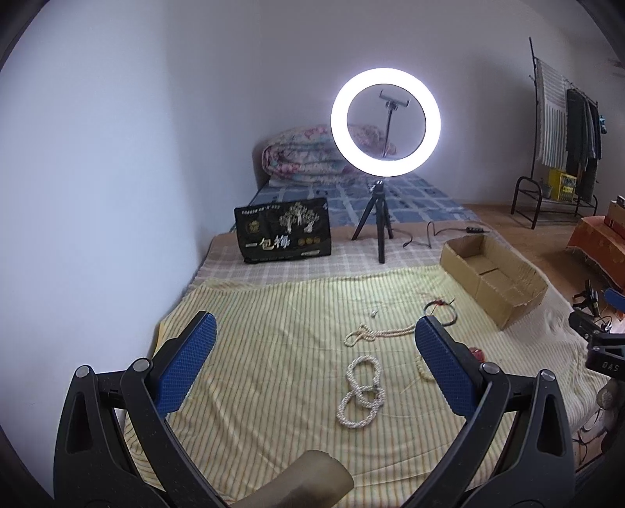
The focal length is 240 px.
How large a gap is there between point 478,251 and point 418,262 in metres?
0.196

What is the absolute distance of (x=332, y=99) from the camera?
4.838 ft

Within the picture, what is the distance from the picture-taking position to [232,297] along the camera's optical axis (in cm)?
49.2

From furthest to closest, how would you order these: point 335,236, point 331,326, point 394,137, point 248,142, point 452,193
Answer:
point 452,193, point 394,137, point 248,142, point 335,236, point 331,326

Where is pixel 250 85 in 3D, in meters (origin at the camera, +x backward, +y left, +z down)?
(-1.109, 0.353, -0.910)

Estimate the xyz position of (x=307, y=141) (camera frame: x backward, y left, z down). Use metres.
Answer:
(-1.170, 0.030, -0.546)

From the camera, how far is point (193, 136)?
1.868 ft

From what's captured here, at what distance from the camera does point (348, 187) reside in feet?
4.060

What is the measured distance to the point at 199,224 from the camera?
63.2 cm

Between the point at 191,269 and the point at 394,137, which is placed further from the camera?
the point at 394,137

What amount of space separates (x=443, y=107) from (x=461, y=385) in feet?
6.669

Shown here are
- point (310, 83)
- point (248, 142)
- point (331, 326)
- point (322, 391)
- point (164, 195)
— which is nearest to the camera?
point (322, 391)

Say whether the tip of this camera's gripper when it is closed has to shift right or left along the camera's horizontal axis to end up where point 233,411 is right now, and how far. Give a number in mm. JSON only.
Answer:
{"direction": "left", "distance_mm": 114}

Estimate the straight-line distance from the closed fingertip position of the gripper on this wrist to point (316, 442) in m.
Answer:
0.240

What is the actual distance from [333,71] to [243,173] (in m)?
1.055

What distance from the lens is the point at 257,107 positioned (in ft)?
4.164

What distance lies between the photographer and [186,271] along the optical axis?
1.792ft

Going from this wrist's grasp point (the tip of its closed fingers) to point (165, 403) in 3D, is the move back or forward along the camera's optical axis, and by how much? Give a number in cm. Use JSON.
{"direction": "back", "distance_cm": 7.3}

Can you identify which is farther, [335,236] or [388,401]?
[335,236]

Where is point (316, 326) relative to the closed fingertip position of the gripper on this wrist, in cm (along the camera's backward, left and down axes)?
(-28.8, -0.5, 10.9)

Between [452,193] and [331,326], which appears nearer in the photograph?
[331,326]

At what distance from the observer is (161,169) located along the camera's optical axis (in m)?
0.434

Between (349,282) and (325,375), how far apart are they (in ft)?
0.771

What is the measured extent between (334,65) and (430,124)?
1.332 meters

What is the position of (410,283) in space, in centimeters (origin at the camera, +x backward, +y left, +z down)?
(-49.9, -21.4, 8.3)

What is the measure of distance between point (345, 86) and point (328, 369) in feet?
1.761

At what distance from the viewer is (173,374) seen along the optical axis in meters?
0.067
